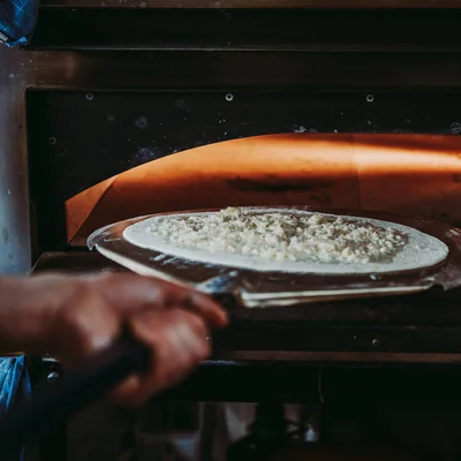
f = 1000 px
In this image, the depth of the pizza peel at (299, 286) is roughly 88.2 centimeters.
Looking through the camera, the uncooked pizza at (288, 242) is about 98.5 centimeters away.
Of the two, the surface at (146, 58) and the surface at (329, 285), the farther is the surface at (146, 58).
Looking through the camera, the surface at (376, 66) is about 102.2 centimeters away.
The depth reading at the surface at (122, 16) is 101.2 centimeters.
